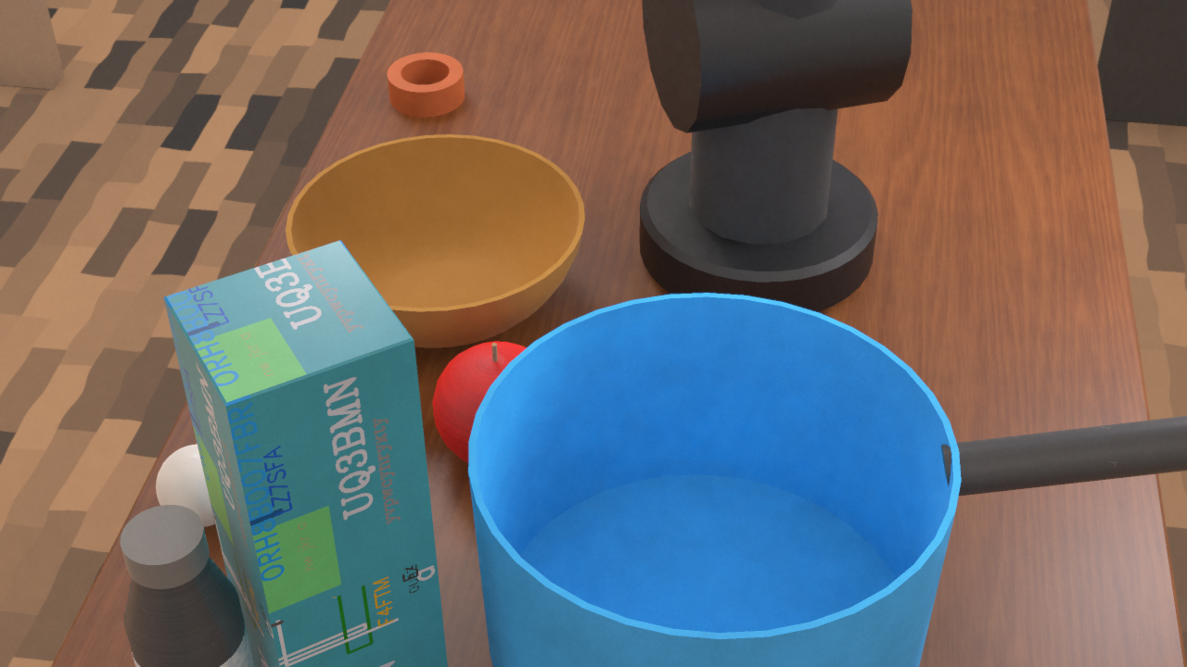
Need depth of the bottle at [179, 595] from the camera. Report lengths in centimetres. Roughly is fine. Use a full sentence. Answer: In camera coordinates, the bottle at [179, 595] has a depth of 60 cm.
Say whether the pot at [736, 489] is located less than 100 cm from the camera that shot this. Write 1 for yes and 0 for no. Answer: 1
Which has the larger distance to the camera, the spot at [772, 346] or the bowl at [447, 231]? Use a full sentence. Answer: Of the spot at [772, 346] and the bowl at [447, 231], the one farther from the camera is the bowl at [447, 231].
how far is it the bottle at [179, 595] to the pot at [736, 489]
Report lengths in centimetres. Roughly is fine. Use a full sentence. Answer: Going straight from the bottle at [179, 595] to the pot at [736, 489] covers 30 cm.
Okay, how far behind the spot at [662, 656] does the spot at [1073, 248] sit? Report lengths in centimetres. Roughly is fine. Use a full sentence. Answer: From the viewpoint, the spot at [1073, 248] is farther than the spot at [662, 656] by approximately 35 cm.
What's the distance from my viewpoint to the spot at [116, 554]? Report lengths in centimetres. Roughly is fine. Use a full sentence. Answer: The z-distance from the camera to the spot at [116, 554] is 78 cm.
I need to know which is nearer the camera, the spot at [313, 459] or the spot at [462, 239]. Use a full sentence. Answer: Of the spot at [313, 459] and the spot at [462, 239], the one in front from the camera's view is the spot at [313, 459].
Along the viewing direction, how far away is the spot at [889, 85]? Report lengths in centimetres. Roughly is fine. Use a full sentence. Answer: From the look of it, the spot at [889, 85] is 85 cm from the camera.
